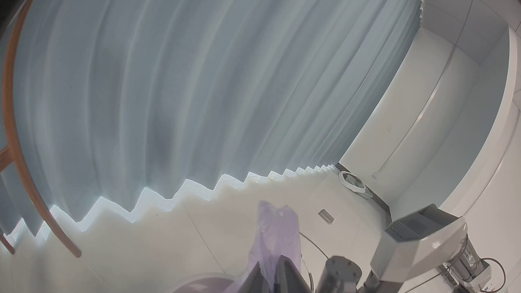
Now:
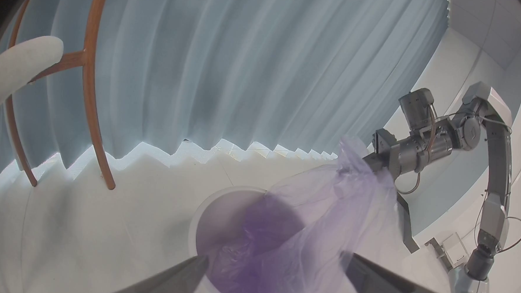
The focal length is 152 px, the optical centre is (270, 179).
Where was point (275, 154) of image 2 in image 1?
[247, 183]
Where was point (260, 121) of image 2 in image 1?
[224, 157]
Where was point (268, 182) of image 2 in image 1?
[239, 221]
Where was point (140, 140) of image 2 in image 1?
[98, 196]
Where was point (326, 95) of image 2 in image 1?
[295, 116]
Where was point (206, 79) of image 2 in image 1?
[154, 123]
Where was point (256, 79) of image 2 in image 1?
[213, 113]
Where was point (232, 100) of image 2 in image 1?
[187, 141]
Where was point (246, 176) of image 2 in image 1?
[215, 218]
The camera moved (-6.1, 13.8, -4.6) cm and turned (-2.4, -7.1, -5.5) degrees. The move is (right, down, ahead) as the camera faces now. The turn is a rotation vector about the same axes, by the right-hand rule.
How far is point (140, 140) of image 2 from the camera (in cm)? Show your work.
Match in image 1: (98, 196)
Lens distortion: too large to triangulate
Estimated depth ≈ 48.0 cm
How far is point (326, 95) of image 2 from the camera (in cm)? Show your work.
Match in image 1: (295, 116)
Lens distortion: too large to triangulate
Estimated depth ≈ 80.8 cm
